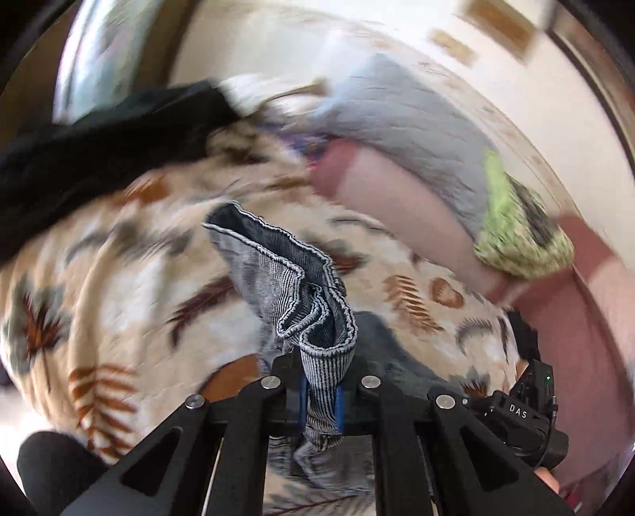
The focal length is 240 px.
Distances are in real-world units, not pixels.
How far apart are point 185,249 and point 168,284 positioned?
0.059 metres

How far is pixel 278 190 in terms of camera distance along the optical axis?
0.508 meters

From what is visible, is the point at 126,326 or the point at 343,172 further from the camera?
the point at 343,172

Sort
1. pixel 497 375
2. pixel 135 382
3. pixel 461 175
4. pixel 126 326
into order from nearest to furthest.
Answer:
1. pixel 135 382
2. pixel 126 326
3. pixel 497 375
4. pixel 461 175

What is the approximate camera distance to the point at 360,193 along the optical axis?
641 millimetres

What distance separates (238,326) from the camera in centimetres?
26.9

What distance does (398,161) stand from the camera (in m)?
0.604

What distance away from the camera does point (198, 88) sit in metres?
0.366

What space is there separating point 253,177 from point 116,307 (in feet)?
1.303

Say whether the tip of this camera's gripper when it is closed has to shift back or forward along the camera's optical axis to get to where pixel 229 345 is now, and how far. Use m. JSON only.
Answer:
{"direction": "forward", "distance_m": 0.117}

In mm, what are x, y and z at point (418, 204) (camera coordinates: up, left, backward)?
(194, -288, -629)

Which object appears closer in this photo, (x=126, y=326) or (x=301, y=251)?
(x=301, y=251)

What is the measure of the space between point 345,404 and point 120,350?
225mm

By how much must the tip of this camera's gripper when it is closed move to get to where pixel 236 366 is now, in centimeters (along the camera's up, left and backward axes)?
(-6.4, 8.4, -10.3)

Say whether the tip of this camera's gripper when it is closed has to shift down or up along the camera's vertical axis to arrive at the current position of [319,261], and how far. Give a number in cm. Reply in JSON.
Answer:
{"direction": "up", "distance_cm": 4.0}

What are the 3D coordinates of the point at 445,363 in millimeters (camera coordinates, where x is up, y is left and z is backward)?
(-168, -237, -383)

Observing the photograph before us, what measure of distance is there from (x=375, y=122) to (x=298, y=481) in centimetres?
72.2

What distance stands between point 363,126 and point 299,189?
9.86 inches

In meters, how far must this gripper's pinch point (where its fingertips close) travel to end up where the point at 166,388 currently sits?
0.165

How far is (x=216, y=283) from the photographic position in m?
0.291

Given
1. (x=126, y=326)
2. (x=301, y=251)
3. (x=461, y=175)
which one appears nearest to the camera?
(x=301, y=251)

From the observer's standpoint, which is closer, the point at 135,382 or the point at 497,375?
the point at 135,382

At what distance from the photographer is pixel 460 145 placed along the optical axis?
55.8cm

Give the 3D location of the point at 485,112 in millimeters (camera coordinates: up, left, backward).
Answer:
(606, -641, -606)

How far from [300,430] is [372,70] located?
84.0 centimetres

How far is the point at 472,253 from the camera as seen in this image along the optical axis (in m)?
0.640

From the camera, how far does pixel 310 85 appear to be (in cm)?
58.6
